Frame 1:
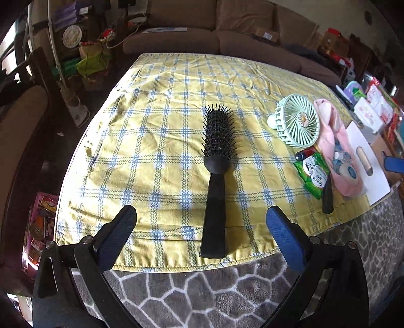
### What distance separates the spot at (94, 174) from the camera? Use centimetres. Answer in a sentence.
The spot at (94, 174) sits about 14.8 cm away.

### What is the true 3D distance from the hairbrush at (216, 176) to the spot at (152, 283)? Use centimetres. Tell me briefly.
Estimated: 12.2 cm.

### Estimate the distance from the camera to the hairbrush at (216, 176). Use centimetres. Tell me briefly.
Approximately 15.8 cm.

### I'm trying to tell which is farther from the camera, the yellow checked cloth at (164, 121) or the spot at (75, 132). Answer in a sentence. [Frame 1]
I'd go with the spot at (75, 132).

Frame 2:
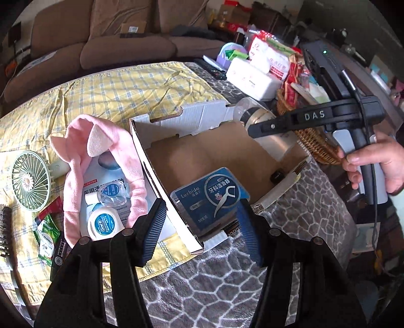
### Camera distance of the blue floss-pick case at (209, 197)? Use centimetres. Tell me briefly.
About 17.6 cm.

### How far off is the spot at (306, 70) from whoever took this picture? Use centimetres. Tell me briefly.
44.5 cm or so.

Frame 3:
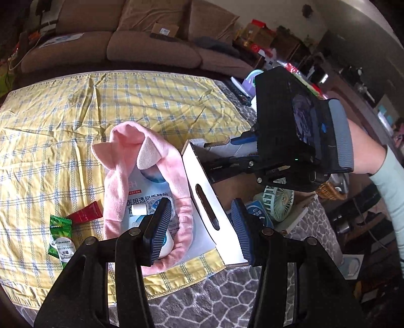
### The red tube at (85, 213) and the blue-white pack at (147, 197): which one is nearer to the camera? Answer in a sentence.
I'd say the red tube.

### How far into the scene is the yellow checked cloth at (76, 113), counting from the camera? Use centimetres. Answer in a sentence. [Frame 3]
The camera is 21.5 cm from the yellow checked cloth at (76, 113).

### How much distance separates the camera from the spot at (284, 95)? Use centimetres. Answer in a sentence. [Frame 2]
It's 42.0 cm away.

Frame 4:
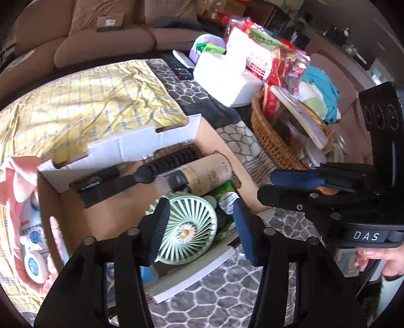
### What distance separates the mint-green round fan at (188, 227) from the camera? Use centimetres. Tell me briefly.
Estimated at 15.1 cm.

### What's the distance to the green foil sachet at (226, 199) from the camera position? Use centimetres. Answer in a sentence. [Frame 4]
The camera is 21.4 cm from the green foil sachet at (226, 199).

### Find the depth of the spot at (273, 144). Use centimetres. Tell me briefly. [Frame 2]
Depth: 17.7 cm.

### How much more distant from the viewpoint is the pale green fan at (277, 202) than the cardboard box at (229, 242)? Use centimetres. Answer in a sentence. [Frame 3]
My estimate is 6.7 cm.

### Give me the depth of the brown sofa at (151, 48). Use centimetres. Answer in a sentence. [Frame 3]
The camera is 70.3 cm from the brown sofa at (151, 48).

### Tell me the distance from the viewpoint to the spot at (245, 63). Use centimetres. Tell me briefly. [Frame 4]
32.1 cm from the camera.

